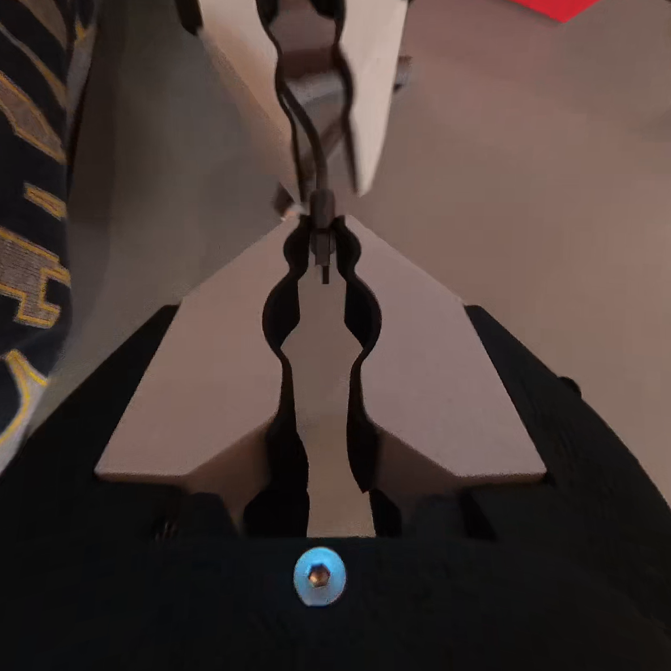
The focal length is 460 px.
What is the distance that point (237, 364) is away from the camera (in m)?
0.084

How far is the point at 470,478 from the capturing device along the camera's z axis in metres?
0.069

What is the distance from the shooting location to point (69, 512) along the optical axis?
0.210 feet

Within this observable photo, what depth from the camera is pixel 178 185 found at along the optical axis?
0.792 ft

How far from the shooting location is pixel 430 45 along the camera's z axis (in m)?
0.299

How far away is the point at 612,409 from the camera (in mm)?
341

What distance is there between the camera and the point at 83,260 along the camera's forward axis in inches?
8.87

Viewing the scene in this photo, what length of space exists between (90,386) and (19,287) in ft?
0.358

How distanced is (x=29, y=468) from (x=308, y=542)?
0.042m

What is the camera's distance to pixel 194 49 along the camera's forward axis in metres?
0.244

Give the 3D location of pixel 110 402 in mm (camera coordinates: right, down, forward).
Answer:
(-37, 10, 77)

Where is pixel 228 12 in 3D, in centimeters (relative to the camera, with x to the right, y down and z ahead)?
(-3.4, -10.3, 12.8)

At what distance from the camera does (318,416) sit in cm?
26.7

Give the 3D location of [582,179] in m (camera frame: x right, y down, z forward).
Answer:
(0.190, -0.123, 0.342)
